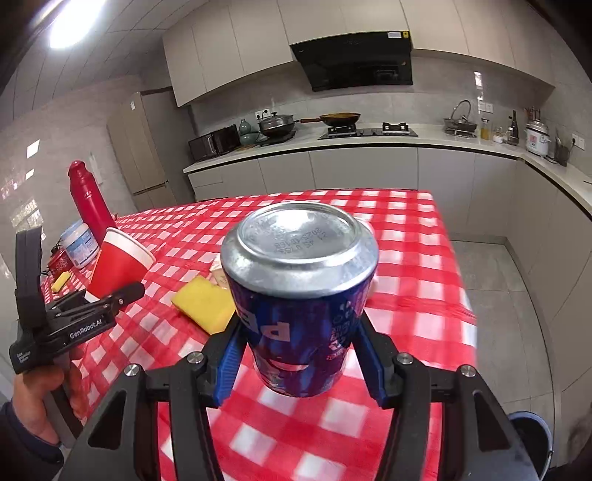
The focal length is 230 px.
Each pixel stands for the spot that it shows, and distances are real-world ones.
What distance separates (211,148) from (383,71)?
1.74 metres

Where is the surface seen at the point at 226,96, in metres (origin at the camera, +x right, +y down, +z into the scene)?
(-0.772, -1.709, 1.923)

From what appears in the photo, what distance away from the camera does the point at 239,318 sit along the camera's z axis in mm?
103

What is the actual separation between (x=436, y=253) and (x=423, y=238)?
0.04 metres

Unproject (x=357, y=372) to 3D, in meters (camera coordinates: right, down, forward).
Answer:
(0.057, 0.113, 0.192)

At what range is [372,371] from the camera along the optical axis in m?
0.07

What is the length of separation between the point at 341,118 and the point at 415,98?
747 millimetres

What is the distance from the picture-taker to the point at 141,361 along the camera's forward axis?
0.23 meters

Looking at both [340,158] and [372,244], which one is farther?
[340,158]

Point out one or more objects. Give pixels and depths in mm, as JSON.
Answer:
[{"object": "blue soda can", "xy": [302, 315], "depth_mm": 71}, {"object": "red paper cup", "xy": [120, 265], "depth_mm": 181}, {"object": "yellow sponge", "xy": [204, 303], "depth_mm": 277}]

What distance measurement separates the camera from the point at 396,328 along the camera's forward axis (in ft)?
0.72

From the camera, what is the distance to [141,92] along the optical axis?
1405 mm

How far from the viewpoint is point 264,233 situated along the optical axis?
8.4cm

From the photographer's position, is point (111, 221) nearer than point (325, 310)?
No

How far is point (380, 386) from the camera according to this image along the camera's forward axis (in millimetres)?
66

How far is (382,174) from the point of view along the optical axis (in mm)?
1471

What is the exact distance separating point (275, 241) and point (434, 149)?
5.313 ft

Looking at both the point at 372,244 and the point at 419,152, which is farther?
the point at 419,152
